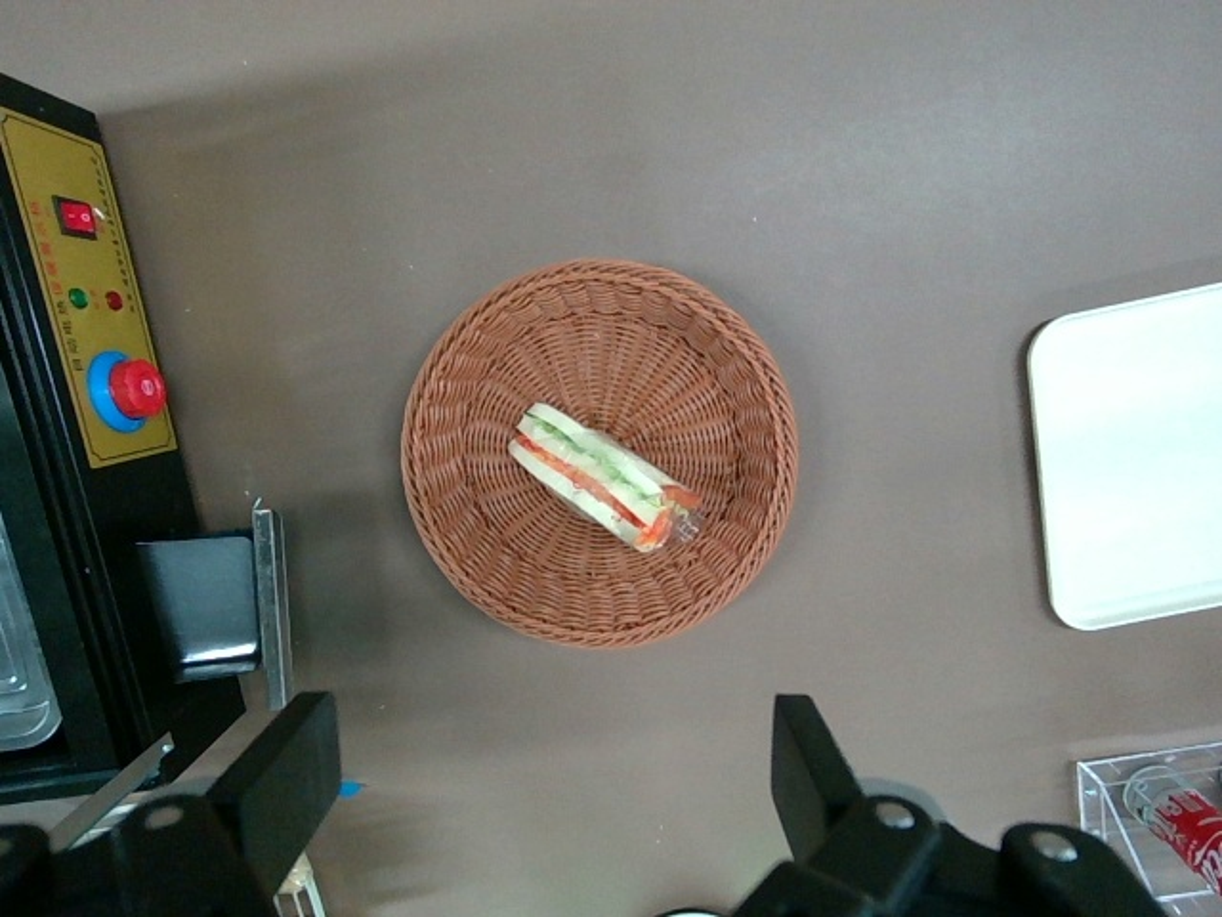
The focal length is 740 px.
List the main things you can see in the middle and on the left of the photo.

Sandwich, wicker basket, machine with control panel

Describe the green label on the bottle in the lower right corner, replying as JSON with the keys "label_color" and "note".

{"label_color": "red", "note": "The bottle's label is red with white lettering, not green."}

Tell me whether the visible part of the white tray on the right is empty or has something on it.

The visible part of the white tray is empty.

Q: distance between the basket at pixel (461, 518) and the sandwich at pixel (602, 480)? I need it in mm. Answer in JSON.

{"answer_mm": 140}

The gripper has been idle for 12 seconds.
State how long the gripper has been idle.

12 seconds

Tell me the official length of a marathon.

A marathon is officially 42.195 kilometres long.

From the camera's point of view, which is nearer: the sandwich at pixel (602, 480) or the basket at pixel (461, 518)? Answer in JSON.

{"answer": "sandwich"}

